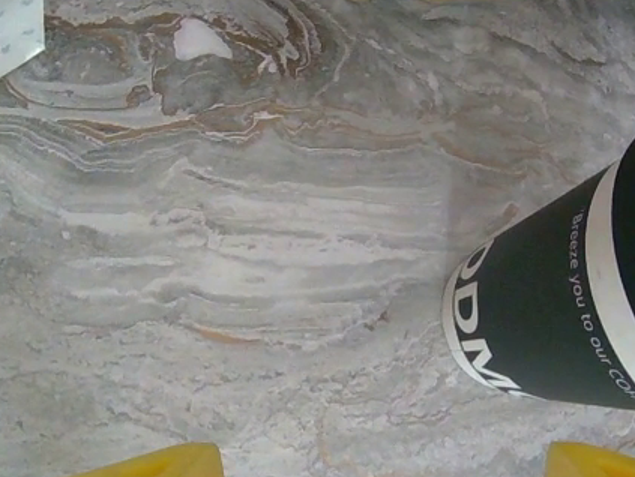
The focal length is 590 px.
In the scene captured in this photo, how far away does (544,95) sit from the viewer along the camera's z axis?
11.60 inches

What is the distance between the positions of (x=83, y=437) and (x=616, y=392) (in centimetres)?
15.5

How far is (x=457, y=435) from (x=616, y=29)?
10.09 inches

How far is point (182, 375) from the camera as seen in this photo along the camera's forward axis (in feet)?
0.648

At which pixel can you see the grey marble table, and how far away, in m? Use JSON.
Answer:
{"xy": [186, 239], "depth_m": 0.210}

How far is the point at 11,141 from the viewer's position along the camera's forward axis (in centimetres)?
19.9

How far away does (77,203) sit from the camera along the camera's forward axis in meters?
0.201

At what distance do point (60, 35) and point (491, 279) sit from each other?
0.171 meters

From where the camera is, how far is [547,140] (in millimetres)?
287

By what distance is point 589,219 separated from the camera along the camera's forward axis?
0.150 m

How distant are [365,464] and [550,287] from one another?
3.81 inches

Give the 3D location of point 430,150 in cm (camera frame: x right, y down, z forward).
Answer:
(5.0, -3.9, 25.9)

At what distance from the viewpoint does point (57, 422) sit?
7.15 inches

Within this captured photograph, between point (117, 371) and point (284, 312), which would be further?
point (284, 312)

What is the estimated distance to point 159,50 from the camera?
0.226 m

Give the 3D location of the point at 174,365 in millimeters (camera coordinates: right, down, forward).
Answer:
(-46, 42, 198)

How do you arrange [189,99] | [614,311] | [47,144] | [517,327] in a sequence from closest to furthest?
1. [614,311]
2. [517,327]
3. [47,144]
4. [189,99]

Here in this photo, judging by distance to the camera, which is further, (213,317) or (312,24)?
(312,24)
